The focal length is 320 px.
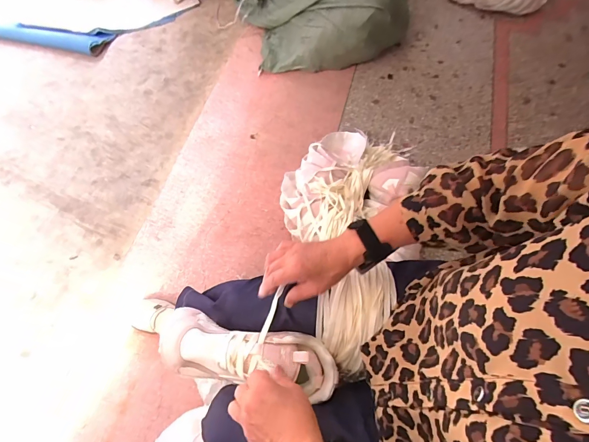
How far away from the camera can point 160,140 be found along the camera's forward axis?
114.3 cm

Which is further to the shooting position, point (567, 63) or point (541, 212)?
point (567, 63)

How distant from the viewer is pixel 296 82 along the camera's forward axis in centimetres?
123.7

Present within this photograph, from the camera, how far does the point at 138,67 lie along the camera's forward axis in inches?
51.60

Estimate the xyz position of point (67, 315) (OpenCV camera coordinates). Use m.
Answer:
(-0.642, 0.265, 0.909)

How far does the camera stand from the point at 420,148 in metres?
1.135

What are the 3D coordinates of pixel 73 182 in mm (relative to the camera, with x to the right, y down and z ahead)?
(-754, -131, 1093)

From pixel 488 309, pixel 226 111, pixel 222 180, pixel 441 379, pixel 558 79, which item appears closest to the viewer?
pixel 488 309

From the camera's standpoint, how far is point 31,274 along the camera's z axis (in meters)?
0.972

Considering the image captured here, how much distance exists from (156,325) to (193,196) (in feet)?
1.359

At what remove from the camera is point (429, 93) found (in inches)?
49.18

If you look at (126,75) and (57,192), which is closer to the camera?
(57,192)

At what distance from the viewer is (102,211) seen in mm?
1034

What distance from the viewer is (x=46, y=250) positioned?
1.000 m

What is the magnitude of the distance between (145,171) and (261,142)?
16.10 inches

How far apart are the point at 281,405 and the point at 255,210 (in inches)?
29.16

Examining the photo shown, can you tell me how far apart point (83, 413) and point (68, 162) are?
31.82 inches

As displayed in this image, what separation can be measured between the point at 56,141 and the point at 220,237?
0.762 m

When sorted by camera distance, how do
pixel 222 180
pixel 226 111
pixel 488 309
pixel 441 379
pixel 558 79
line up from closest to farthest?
pixel 488 309 → pixel 441 379 → pixel 222 180 → pixel 226 111 → pixel 558 79

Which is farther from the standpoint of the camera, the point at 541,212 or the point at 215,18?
the point at 215,18

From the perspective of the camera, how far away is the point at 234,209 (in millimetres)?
1028

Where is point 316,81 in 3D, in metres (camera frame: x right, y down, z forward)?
(0.086, -0.547, 1.248)

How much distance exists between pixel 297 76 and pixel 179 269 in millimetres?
850
